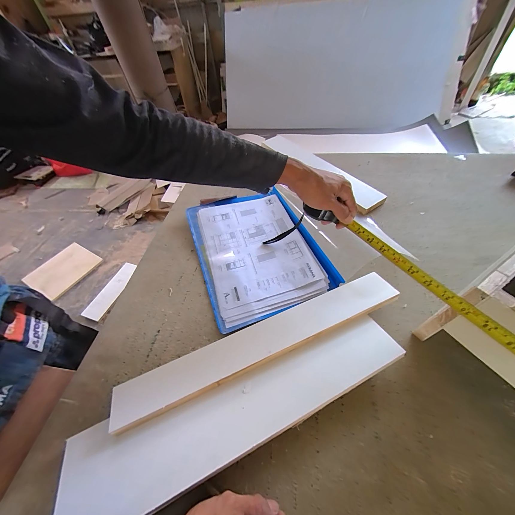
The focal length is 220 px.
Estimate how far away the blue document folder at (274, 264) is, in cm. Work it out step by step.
Endpoints: (216, 325), (340, 273)
Physical span ≈ 31.4 cm
Apparent span = √((340 − 216)² + (325 − 273)²) = 134 px
Depth = focal length × physical span ÷ apparent span = 220 × 31.4 ÷ 134 = 51.6 cm
